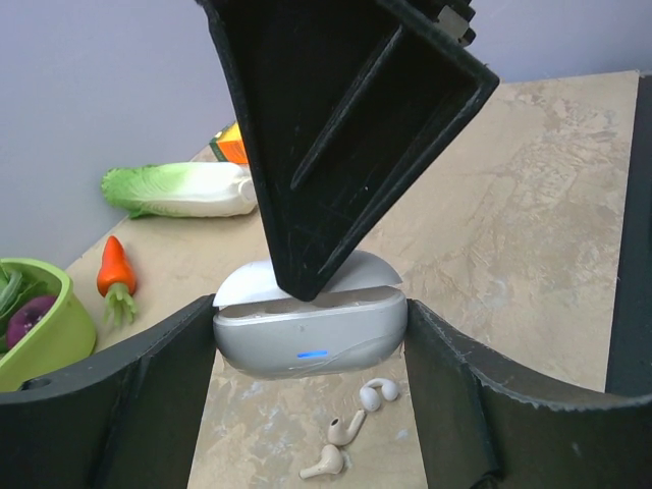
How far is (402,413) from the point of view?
0.277 metres

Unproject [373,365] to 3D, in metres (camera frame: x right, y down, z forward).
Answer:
(0.014, 0.039, 0.132)

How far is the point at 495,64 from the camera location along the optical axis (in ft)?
1.988

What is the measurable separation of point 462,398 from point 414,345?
1.78 inches

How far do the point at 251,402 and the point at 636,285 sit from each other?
309mm

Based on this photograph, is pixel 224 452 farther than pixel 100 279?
No

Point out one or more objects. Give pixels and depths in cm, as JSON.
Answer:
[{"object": "charging case", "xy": [306, 346], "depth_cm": 12.7}]

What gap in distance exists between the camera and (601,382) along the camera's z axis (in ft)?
0.818

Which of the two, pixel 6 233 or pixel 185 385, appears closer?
pixel 185 385

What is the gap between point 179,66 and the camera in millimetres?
737

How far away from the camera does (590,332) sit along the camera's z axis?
274 mm

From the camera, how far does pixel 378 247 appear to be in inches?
16.19

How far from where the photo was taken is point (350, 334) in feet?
0.414

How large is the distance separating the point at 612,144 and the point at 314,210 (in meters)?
0.430

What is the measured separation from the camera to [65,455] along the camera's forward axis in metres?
0.062

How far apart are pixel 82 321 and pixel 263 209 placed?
40.8 centimetres

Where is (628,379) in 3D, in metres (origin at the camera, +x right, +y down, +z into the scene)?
(0.185, 0.082, 0.245)

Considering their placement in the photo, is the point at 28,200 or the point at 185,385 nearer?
the point at 185,385
